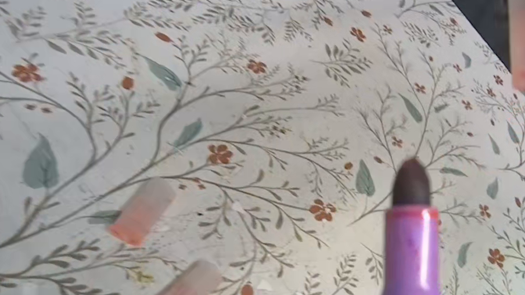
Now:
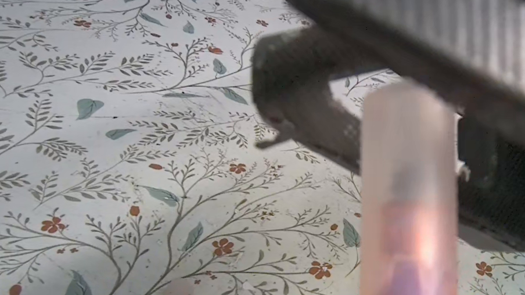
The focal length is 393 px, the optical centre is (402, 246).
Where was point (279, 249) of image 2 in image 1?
[282, 174]
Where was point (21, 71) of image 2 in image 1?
out of view
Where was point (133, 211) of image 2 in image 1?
[126, 83]
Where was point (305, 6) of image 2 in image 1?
moved
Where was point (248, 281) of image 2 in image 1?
[239, 201]
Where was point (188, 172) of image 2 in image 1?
[199, 54]
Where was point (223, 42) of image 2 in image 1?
out of view
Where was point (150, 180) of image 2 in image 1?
[153, 51]
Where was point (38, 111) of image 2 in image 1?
out of view
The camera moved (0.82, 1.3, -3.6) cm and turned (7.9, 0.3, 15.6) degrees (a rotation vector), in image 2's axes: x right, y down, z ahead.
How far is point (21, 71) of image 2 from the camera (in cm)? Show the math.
In image 1: out of view, so can't triangulate
Depth by eye: about 34.2 cm
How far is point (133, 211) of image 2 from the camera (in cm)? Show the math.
In image 1: (126, 83)
Lens distortion: small, but non-square pixels can throw off triangulation
Depth by eye: about 29.4 cm
